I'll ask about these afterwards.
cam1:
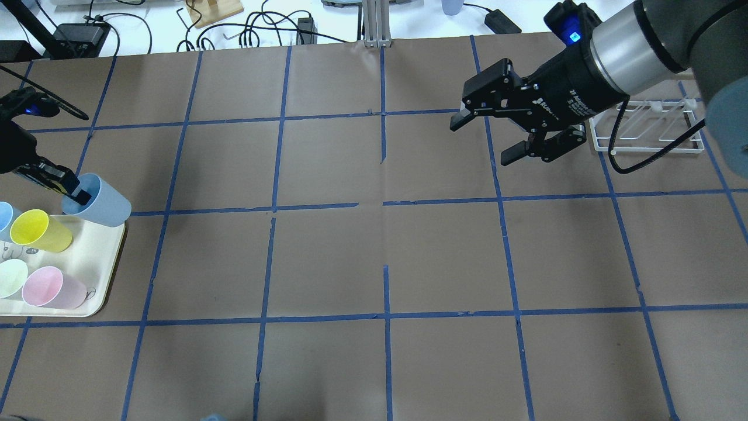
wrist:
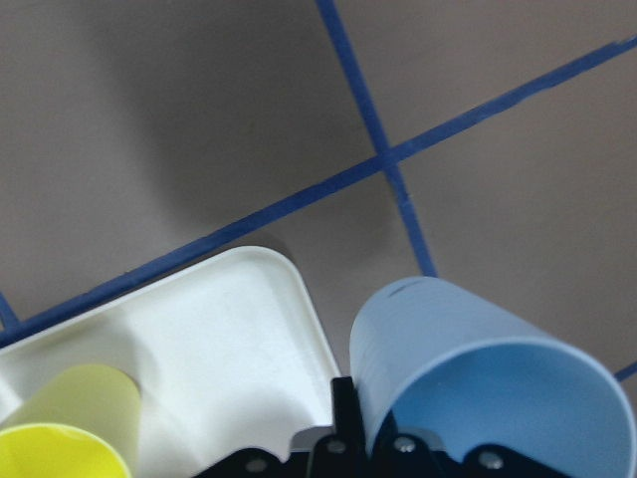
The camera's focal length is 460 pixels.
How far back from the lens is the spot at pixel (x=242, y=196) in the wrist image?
28.0 cm
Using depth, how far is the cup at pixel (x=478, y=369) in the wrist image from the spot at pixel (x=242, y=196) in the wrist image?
16.7 cm
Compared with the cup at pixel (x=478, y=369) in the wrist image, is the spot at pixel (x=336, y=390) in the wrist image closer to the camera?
Yes
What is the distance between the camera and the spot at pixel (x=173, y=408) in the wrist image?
29.2 cm
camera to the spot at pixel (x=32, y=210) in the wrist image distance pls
25.7 cm
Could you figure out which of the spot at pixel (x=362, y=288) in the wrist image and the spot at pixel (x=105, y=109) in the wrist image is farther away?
The spot at pixel (x=362, y=288) in the wrist image
